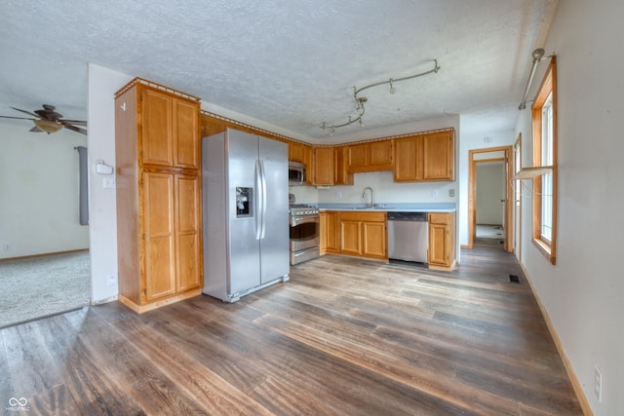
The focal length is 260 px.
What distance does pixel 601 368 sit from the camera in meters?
1.12

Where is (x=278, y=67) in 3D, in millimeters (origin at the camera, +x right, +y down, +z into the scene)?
(-338, -1410, 2588)

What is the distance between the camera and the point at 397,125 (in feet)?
15.1

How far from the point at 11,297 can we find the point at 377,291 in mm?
4102

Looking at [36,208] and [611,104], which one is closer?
[611,104]

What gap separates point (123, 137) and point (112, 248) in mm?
1161

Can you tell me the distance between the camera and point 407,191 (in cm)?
467

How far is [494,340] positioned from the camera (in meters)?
1.94

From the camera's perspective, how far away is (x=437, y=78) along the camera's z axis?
2.84m

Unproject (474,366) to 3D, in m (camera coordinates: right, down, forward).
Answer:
(1.04, 1.01, 1.64)

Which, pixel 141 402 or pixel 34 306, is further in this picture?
pixel 34 306

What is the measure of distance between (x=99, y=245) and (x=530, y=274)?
4.81 meters

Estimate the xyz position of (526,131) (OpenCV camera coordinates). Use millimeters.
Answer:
(2701, -968, 3238)

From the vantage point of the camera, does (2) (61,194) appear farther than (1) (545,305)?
Yes

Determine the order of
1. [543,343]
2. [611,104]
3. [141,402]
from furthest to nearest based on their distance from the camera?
1. [543,343]
2. [141,402]
3. [611,104]

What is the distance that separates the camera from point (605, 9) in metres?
1.13

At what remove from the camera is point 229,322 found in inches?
89.7

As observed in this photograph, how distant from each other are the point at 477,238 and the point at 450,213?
358 cm

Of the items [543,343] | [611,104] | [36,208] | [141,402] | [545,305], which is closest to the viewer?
[611,104]

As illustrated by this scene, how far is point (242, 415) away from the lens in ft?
4.26

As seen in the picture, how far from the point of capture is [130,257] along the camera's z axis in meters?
2.57

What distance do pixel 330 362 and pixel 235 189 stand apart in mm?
1873

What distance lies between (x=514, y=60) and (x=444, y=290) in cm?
248
